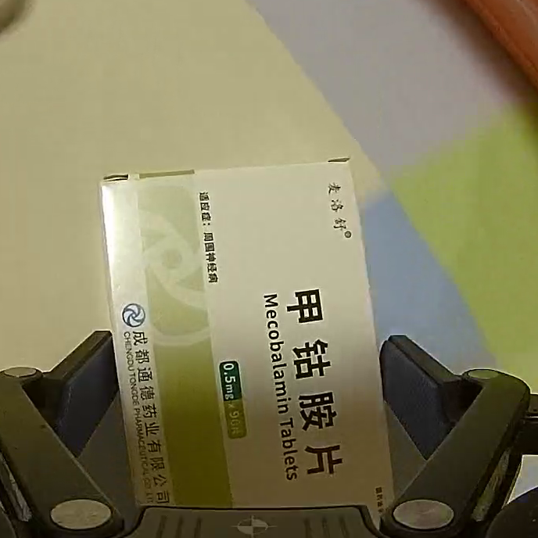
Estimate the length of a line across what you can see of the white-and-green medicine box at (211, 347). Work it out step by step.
Real size: about 5.9 cm
Opposite edges: (116, 359), (374, 329)
Apparent size = sqrt((374 - 116)^2 + (359 - 329)^2) = 260 px
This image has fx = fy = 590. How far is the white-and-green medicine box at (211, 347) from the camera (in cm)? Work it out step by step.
Depth = focal length * real size / apparent size = 590 * 5.9 / 260 = 13.4 cm
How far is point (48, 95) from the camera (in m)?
0.188
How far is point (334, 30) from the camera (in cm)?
21.0
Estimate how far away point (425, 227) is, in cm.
19.7
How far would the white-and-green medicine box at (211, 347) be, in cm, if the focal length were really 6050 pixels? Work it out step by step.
Depth = focal length * real size / apparent size = 6050 * 5.9 / 260 = 137.3 cm
